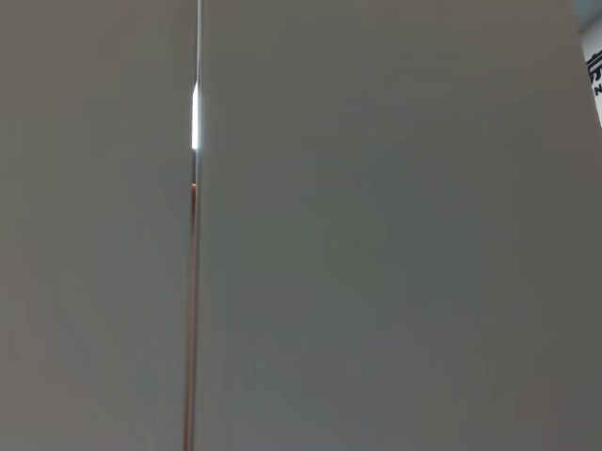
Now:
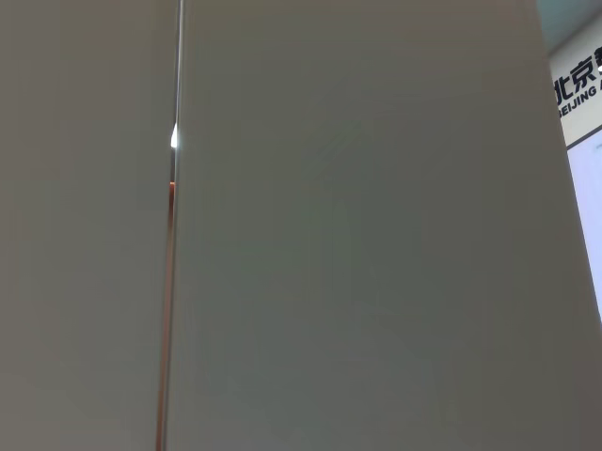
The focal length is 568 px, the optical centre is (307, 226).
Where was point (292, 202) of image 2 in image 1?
[318, 201]
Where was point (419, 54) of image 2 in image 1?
[448, 44]
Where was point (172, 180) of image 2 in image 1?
[193, 182]
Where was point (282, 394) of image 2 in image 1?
[313, 404]
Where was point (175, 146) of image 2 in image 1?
[196, 147]
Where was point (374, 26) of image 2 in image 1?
[400, 15]
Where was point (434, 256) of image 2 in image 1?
[468, 256]
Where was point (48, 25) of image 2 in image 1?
[62, 21]
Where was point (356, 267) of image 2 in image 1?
[386, 268]
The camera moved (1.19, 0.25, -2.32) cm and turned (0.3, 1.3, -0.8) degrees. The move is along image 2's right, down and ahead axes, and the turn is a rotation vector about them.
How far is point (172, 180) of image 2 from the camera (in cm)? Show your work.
Match in image 1: (193, 182)
Lens distortion: small
Without the rotation = (193, 182) rotated by (-0.3, -1.3, 0.8) degrees = (180, 183)
Shift in x = 180 - 172 = 8 px, too small to triangulate
Depth ~ 46.5 cm
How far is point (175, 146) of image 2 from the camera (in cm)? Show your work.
Match in image 1: (196, 147)
Lens distortion: small
Without the rotation = (196, 147) rotated by (-0.3, -1.3, 0.8) degrees = (184, 148)
Shift in x = 184 - 175 = 9 px, too small to triangulate
Depth ~ 47.4 cm
